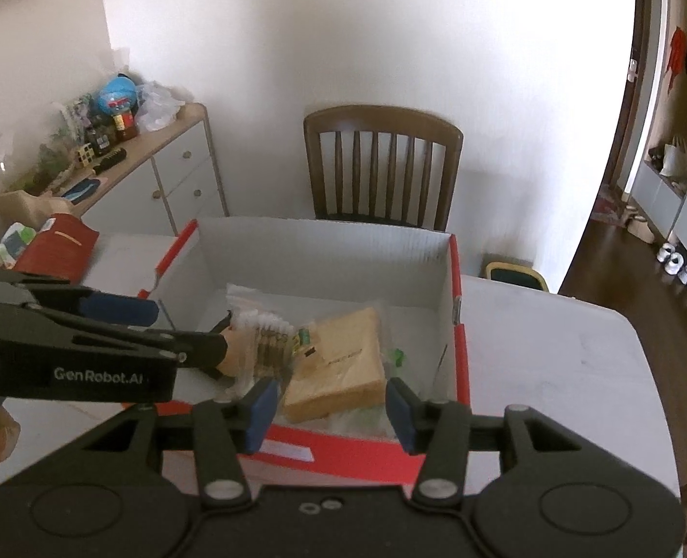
1. How far into the scene is the spot at (526, 129), counting from the camera? Round it.
As far as I can tell, the spot at (526, 129) is 88 centimeters from the camera.
2. Please identify which of the spot at (280, 10) and the spot at (525, 291) is nearest the camera.
Weighing the spot at (280, 10) against the spot at (525, 291) for camera distance, the nearer is the spot at (525, 291).
3. Is the spot at (59, 432) more distant from the camera than 14 centimeters?
yep
4. I'd like the distance from the camera to the spot at (362, 200). Round it.
The camera sees the spot at (362, 200) at a depth of 113 centimeters.
5. What's nearer the camera in this picture, the spot at (449, 26) or the spot at (295, 447)?
Weighing the spot at (449, 26) against the spot at (295, 447) for camera distance, the nearer is the spot at (295, 447).
6. What is the Euclidean distance between the spot at (59, 432) and the spot at (526, 129)? Round it.
The spot at (526, 129) lies at a distance from the spot at (59, 432) of about 120 centimeters.
7. Straight-line distance, the spot at (295, 447) to the spot at (280, 10)? Round it.
In the real scene, the spot at (295, 447) and the spot at (280, 10) are separated by 103 centimeters, point to point.
8. Estimate the real-world distance between the spot at (449, 26) and the spot at (362, 200). Round it.
The spot at (449, 26) and the spot at (362, 200) sit about 60 centimeters from each other.
